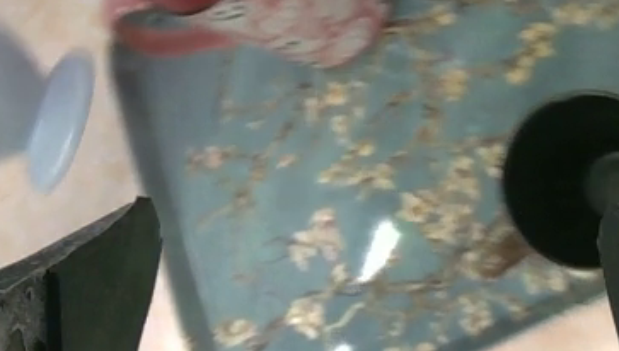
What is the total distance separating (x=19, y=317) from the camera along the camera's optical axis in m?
0.099

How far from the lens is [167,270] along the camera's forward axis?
1.579 ft

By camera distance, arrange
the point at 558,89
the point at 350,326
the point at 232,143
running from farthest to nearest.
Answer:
the point at 232,143 → the point at 350,326 → the point at 558,89

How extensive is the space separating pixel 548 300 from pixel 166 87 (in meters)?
0.293

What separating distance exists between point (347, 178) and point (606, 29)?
16.4 centimetres

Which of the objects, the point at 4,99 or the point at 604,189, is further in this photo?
the point at 604,189

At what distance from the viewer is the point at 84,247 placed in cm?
11.8

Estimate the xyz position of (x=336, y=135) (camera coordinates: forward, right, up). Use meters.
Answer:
(0.429, 0.017, 0.024)

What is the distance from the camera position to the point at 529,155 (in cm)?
28.8

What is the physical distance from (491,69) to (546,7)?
0.138 ft

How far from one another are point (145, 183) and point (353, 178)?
155 millimetres

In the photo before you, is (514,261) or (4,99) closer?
(4,99)

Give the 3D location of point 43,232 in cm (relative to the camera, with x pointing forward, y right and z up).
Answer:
(57.7, -19.4, -4.1)

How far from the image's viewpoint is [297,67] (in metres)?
0.450

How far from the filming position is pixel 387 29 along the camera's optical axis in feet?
1.360

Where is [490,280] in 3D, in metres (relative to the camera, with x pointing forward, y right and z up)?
(0.370, 0.092, -0.053)

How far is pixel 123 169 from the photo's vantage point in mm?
536

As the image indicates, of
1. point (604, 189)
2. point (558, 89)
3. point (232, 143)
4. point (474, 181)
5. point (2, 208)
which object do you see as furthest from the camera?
point (2, 208)

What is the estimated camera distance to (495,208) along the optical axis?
371mm

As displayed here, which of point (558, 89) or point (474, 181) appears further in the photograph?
point (474, 181)

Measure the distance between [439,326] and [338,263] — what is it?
6.9 cm

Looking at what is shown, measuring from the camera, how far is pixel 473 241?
0.377 meters

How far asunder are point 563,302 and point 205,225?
0.759 ft
